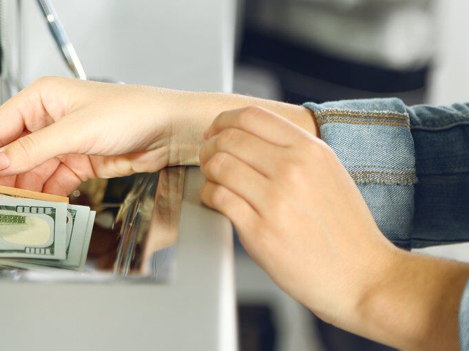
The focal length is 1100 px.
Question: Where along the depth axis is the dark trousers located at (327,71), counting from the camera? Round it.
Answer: Approximately 202 cm.

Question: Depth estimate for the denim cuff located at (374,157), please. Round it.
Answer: Approximately 88 cm.

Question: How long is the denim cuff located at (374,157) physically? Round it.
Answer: Approximately 13 cm.

